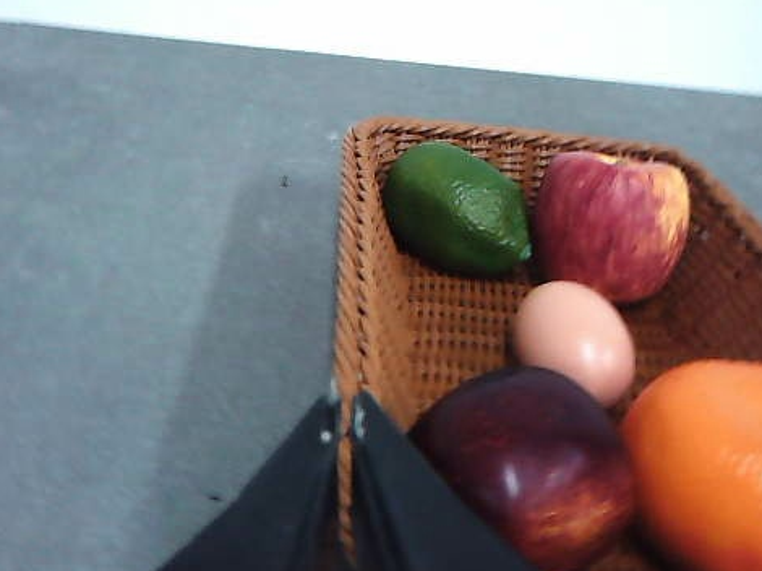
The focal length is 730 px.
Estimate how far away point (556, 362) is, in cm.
28.2
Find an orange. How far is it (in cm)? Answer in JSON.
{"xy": [746, 476], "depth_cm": 20.7}
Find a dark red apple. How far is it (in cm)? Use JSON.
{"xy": [532, 463], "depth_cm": 20.1}
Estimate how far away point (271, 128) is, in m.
0.547
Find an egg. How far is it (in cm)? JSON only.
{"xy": [574, 339], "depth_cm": 28.2}
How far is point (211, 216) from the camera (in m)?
0.426
